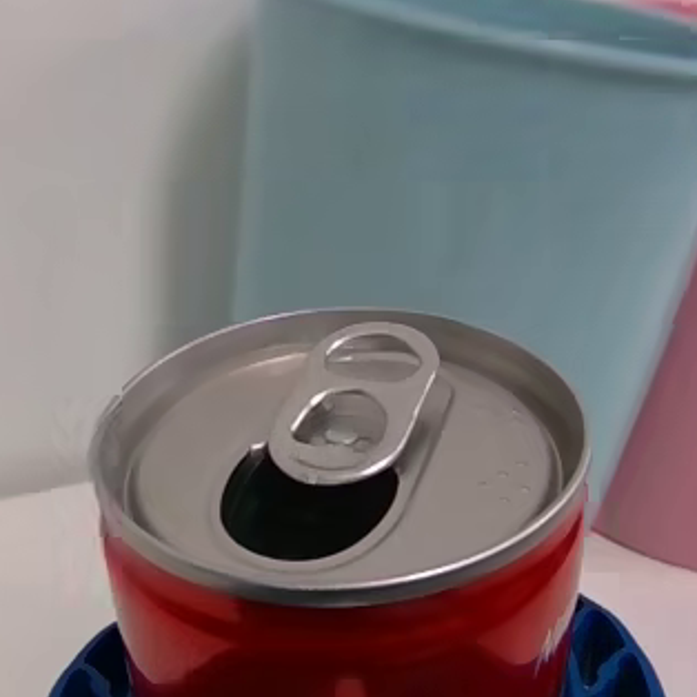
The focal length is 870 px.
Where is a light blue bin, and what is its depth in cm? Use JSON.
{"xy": [560, 178], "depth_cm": 21.7}
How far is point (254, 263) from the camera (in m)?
0.268
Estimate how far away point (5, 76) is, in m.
0.288
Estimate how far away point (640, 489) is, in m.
0.377
